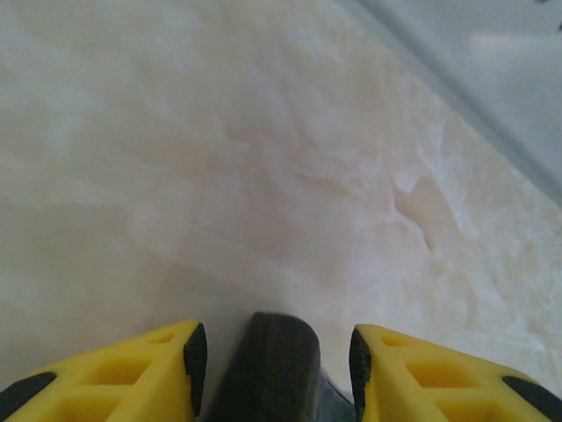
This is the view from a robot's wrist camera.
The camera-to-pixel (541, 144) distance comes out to 209 mm.
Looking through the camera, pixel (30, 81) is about 83 mm away.
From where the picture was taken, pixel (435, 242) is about 152 mm away.
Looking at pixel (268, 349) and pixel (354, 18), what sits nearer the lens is pixel (268, 349).
